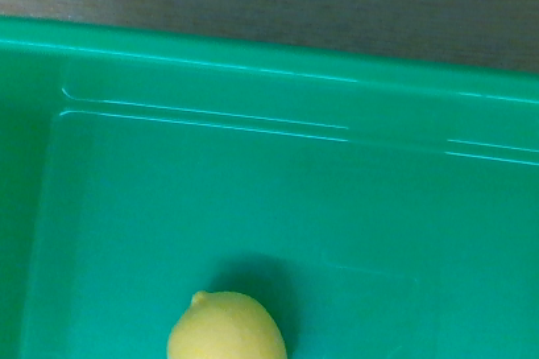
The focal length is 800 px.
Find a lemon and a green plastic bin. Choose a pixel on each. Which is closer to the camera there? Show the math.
Lemon: at (226, 342), depth ≈ 36.0 cm
Green plastic bin: at (446, 230), depth ≈ 40.6 cm
Comparison: 36.0 < 40.6
Closer: lemon
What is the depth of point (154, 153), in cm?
41.4
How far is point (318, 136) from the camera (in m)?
0.41
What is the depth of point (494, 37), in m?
0.42
